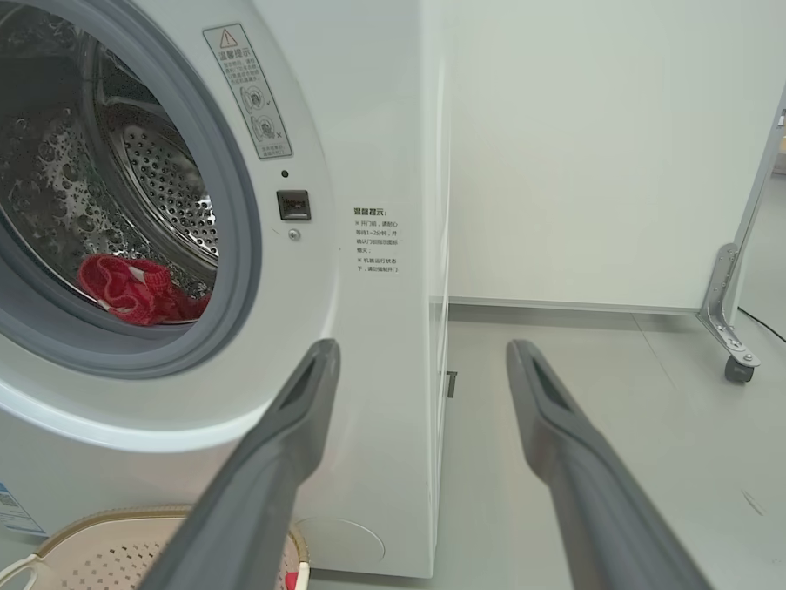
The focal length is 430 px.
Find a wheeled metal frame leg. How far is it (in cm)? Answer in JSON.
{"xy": [714, 319], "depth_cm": 86.7}
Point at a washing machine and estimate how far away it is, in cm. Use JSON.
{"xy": [199, 136], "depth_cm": 25.7}
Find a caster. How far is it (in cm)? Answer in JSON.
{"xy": [737, 373], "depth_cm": 76.8}
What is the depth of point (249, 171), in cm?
27.1
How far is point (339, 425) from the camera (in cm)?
35.1
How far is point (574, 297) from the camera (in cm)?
91.1
